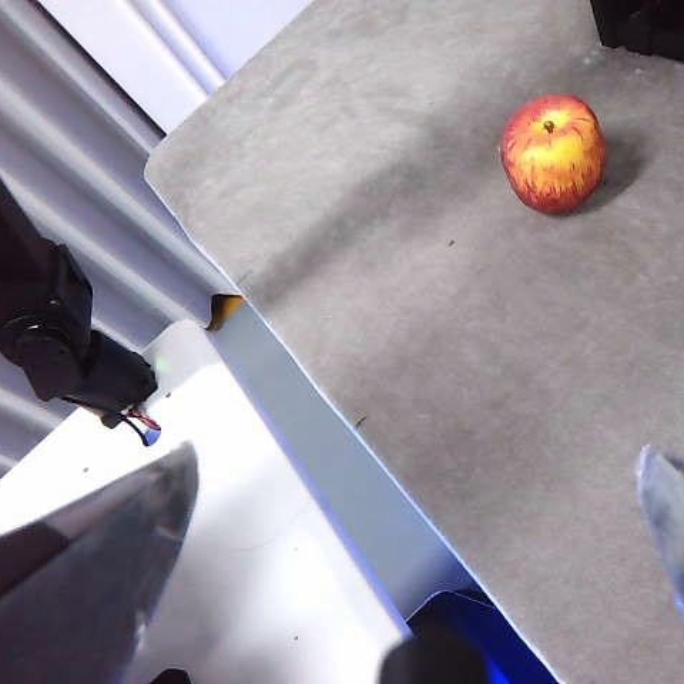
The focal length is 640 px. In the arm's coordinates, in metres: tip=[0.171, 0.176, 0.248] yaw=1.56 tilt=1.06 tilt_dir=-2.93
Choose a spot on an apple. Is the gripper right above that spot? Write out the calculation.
Apple: at (552, 143)
Going straight down, the gripper lands at: (601, 671)
Gap right in the image ≈ 0.029 m (as if seen from straight overhead; perspective puts the point's pixel left of the landing spot)
Gap up in the image ≈ 0.297 m
Image right, in the arm's axes = (cos(yaw), sin(yaw)) = (cos(1.56), sin(1.56)) = (0.011, 1.000)
Image up, in the arm's axes = (-sin(yaw), cos(yaw)) = (-1.000, 0.011)
Move = gap right * image right + gap up * image up = 0.029 * (0.011, 1.000) + 0.297 * (-1.000, 0.011) = (-0.297, 0.032) m
Target = tip + move = (0.171, 0.176) + (-0.297, 0.032) = (-0.126, 0.208) m
Distance to move = sqrt((-0.297)^2 + 0.032^2) = 0.299 m
Lined up (within 0.02 m)? 0.299 >= 0.02, so no
